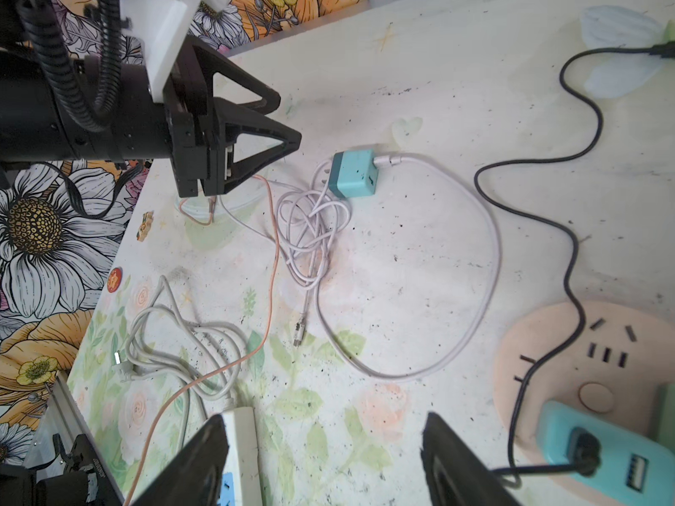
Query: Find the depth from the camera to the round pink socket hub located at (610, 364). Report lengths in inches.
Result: 6 inches.
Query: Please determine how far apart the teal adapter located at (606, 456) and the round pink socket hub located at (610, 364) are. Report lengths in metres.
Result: 0.06 metres.
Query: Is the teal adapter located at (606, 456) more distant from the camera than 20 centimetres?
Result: Nope.
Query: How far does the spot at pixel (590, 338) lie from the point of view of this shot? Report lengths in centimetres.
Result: 17 centimetres.
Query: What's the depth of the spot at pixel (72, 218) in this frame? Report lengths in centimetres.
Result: 57 centimetres.
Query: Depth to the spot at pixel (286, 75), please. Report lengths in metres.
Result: 0.45 metres.
